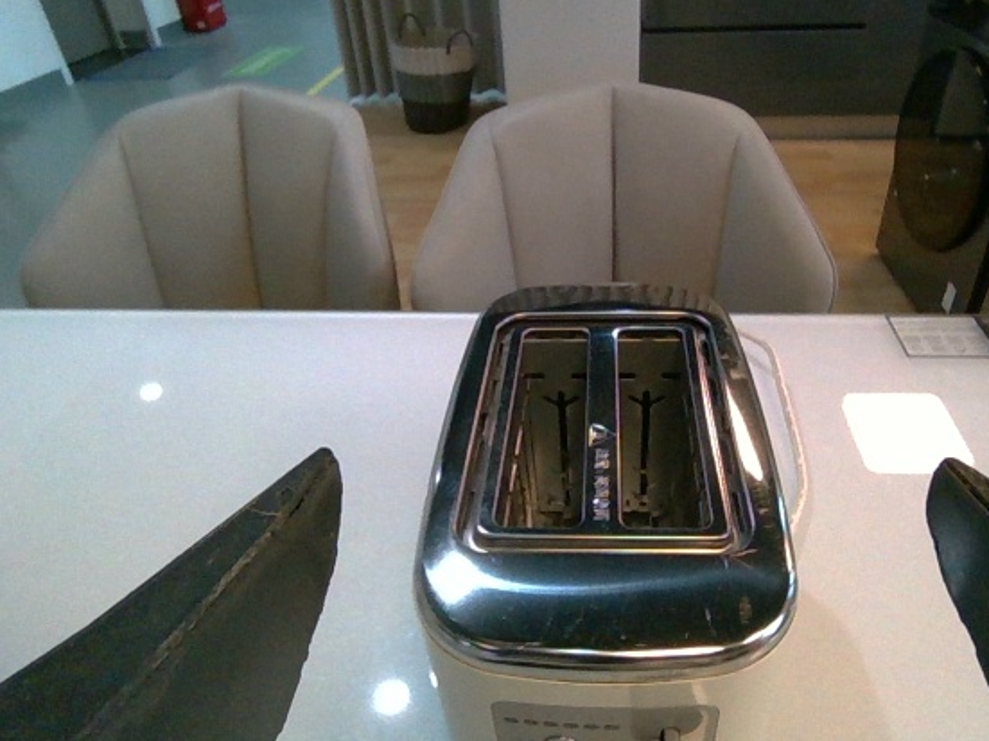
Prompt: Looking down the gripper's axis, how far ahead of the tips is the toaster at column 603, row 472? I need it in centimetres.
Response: Roughly 15.8 centimetres.

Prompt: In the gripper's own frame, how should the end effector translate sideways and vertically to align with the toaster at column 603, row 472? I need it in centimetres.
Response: Right: 0.4 centimetres, down: 14.3 centimetres.

